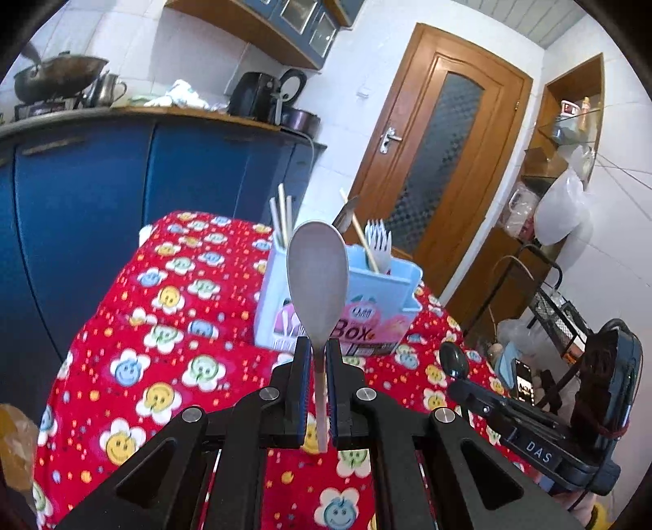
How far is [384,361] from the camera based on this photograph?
0.30 meters

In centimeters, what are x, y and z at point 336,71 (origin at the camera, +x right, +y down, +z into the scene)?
(10.5, -138.3, 125.2)

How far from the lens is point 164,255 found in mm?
314

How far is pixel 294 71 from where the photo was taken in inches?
45.31

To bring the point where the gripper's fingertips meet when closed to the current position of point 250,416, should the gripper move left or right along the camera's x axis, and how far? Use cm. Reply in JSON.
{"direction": "left", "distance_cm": 2.2}

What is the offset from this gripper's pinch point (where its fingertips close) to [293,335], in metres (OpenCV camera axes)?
(-0.028, 0.023, 0.126)

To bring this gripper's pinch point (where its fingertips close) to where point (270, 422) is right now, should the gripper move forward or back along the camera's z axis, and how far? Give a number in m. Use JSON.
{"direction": "back", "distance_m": 0.058}

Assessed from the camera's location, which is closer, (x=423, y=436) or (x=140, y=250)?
(x=423, y=436)

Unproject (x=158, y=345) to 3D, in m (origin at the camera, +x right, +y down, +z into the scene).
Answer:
(-0.158, 0.064, 0.203)

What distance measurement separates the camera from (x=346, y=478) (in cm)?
15.8

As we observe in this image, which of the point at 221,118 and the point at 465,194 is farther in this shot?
the point at 465,194

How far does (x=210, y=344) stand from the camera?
0.765ft

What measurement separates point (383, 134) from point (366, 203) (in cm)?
46.8

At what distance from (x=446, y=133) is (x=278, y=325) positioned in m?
1.58

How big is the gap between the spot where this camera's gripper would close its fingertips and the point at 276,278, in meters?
0.11

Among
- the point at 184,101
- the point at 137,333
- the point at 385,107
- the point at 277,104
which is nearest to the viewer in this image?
the point at 137,333

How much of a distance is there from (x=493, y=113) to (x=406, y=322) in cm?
164.2

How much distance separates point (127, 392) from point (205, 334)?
0.12 meters

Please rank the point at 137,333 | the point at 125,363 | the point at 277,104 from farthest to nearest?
the point at 277,104, the point at 137,333, the point at 125,363

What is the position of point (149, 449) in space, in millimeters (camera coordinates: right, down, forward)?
(-50, 50, 48)

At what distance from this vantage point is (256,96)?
3.113 ft

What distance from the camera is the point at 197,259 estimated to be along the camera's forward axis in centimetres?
33.7

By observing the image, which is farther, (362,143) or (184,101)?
(362,143)

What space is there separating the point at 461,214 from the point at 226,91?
1.60 meters

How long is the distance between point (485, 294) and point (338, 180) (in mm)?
1144

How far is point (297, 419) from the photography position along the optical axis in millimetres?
73

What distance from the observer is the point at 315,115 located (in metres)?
1.28
